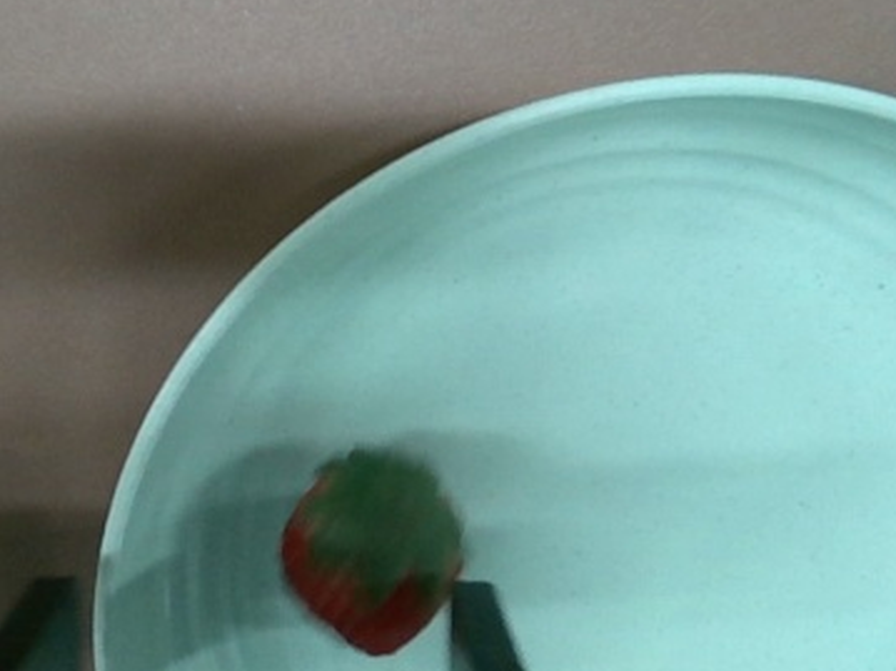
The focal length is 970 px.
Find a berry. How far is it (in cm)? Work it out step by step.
Location: (373, 550)
Opposite edges: (318, 615), (433, 471)
Size in pixels = sqrt((433 - 318)^2 + (615 - 471)^2) = 184 px
True size: about 3.3 cm
Depth = focal length * true size / size in pixels = 970 * 3.3 / 184 = 17.4 cm
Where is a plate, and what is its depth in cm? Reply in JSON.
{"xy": [715, 375], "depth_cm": 17.9}
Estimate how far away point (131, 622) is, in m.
0.167
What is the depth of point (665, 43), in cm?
16.7
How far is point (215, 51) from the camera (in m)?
0.165
